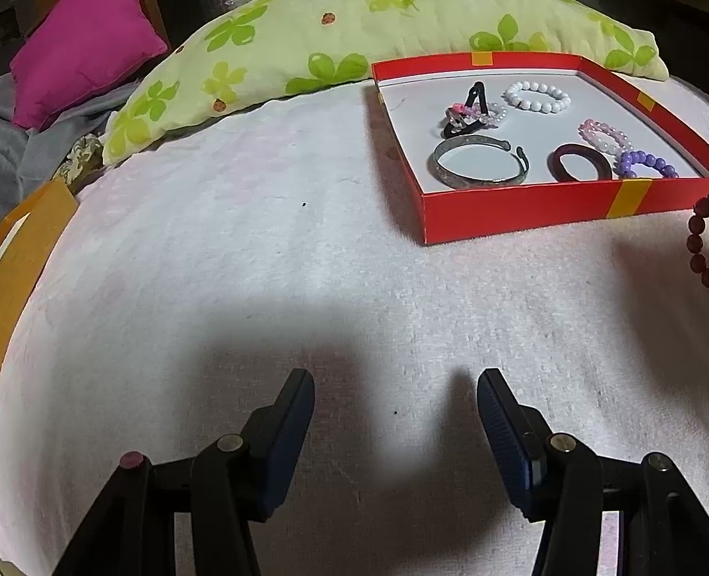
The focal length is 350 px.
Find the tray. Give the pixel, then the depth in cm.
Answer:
[540, 210], 15.9 cm

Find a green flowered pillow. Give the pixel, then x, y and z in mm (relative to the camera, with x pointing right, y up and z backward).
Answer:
(370, 28), at (10, 310, -333)

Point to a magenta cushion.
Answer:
[84, 39]

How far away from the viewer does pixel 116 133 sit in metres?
0.387

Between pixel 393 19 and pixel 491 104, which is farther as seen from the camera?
pixel 393 19

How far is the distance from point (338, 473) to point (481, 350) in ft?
0.255

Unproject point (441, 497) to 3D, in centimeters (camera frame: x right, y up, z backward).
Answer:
(3.0, -7.7, -10.7)

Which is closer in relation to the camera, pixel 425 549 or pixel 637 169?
pixel 425 549

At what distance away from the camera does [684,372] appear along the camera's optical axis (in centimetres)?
10.2

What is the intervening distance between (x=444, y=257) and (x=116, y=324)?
21.3 centimetres

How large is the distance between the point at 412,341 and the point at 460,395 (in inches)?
1.27

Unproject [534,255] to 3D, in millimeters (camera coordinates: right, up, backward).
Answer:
(92, 17, -161)

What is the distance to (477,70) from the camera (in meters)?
0.322

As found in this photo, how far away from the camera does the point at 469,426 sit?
12.1cm

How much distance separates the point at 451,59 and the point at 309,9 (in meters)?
0.200

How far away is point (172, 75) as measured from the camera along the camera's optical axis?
0.383m

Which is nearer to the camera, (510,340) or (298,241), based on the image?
(510,340)

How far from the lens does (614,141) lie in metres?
0.205

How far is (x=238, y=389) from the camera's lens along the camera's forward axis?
0.495 ft

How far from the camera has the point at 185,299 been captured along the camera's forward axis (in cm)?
19.3
